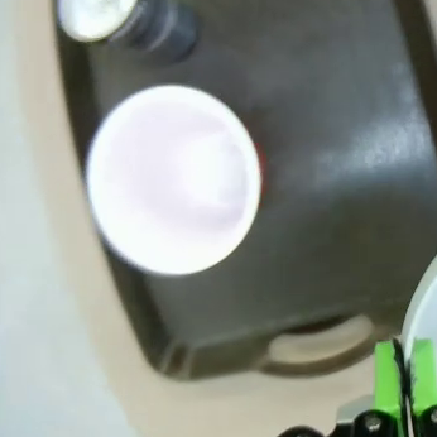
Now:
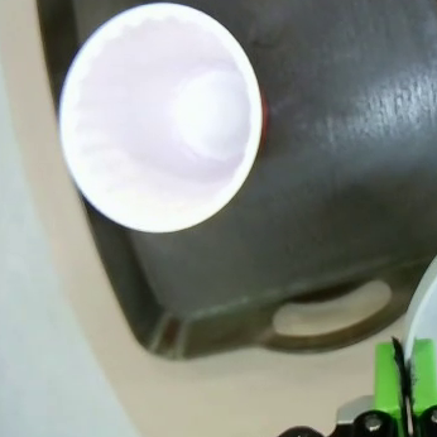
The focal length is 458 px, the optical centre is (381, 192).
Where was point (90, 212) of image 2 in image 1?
[109, 253]
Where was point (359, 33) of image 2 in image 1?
[344, 100]
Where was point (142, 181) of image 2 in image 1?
[157, 228]
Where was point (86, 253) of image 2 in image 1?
[104, 286]
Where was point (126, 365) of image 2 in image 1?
[137, 386]
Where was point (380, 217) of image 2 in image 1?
[363, 260]
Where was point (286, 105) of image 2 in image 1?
[280, 163]
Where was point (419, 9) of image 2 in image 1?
[397, 78]
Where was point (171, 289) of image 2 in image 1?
[179, 320]
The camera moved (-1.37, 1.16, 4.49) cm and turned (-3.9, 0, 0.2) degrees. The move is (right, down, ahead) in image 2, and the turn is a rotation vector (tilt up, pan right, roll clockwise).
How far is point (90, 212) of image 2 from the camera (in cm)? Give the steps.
In image 1: (109, 253)
Lens distortion: too large to triangulate
Depth: about 26.3 cm
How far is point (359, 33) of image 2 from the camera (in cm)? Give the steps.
In image 1: (344, 100)
Lens distortion: too large to triangulate
Depth: about 27.8 cm
